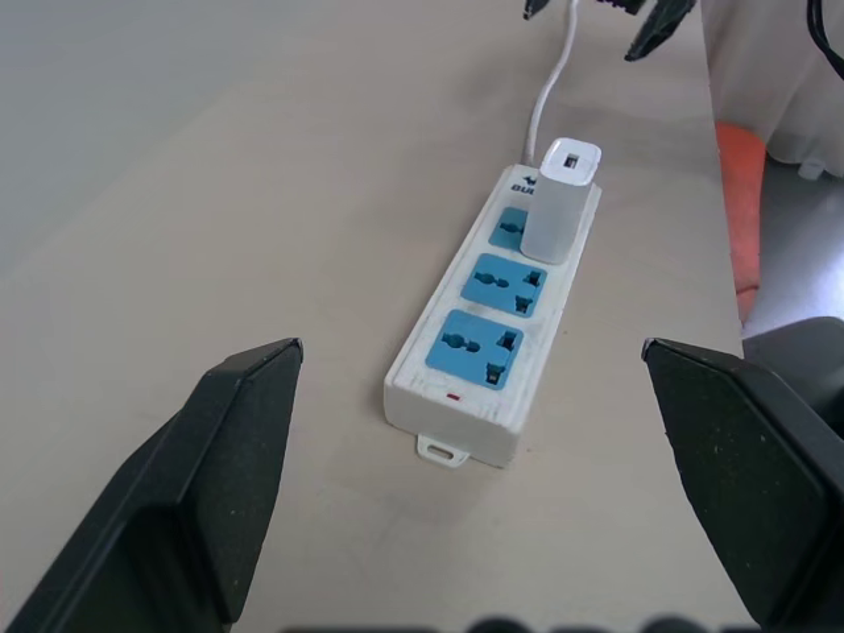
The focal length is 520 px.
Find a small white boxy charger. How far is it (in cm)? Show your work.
Pixel: (570, 164)
Edges: (543, 260), (576, 140)
Size in the image = √((576 − 543)² + (260 − 140)²) = 124 px
Physical size ≈ 5.6 cm
Distance = focal length × physical size / size in the image = 520 × 5.6 / 124 = 23.5 cm
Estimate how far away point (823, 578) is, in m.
0.06
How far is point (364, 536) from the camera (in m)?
0.19
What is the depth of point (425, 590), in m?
0.18
